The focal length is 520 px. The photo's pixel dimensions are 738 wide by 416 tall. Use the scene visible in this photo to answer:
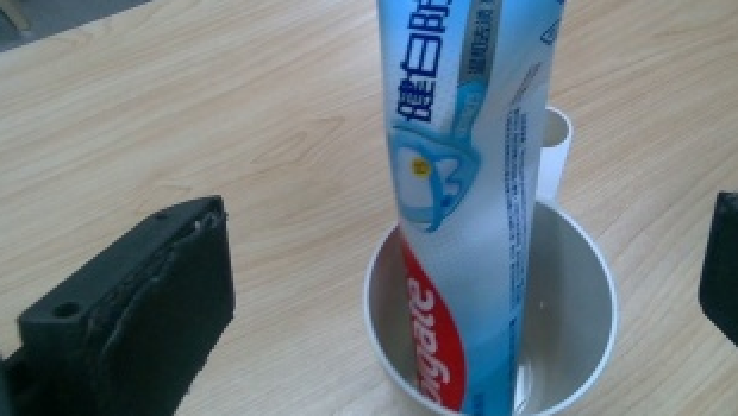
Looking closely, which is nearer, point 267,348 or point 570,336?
point 570,336

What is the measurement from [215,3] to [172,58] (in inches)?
2.49

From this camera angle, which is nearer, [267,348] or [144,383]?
[144,383]

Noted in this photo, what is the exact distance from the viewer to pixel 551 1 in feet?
0.384

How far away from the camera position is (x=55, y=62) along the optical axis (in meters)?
0.374

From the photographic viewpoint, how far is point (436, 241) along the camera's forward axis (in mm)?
138

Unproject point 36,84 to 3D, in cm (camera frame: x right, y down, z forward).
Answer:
(-22.3, -8.4, 36.3)

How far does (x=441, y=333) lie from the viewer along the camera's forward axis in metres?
0.158

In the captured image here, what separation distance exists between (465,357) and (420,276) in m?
0.034

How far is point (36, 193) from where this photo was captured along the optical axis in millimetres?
313

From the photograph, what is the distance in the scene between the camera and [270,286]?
0.883 feet

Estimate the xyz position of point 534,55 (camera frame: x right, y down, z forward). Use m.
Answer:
(0.041, -0.038, 0.123)

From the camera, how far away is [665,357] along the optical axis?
9.03 inches

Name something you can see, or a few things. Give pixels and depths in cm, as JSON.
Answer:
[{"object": "white cup", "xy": [574, 257], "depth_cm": 16.6}]

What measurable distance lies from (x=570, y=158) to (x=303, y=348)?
7.08 inches

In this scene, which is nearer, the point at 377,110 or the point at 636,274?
the point at 636,274

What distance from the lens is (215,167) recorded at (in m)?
0.312

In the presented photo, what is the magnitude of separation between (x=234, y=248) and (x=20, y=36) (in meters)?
1.413
